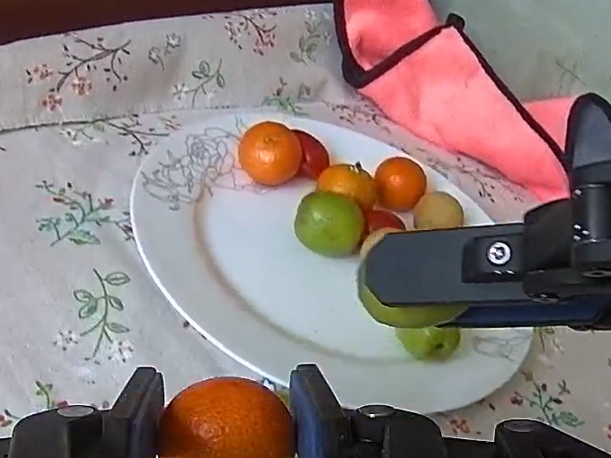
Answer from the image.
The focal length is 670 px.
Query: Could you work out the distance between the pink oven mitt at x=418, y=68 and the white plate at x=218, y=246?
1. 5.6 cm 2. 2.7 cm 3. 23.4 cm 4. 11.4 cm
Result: 3.
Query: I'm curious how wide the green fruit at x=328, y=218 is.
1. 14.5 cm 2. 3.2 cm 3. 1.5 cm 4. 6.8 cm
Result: 2.
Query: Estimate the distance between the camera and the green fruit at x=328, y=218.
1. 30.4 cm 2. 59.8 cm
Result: 1.
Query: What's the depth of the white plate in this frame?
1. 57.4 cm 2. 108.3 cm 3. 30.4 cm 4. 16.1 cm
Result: 3.
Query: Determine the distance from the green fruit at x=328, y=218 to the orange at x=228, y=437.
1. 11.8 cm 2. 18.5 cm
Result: 2.
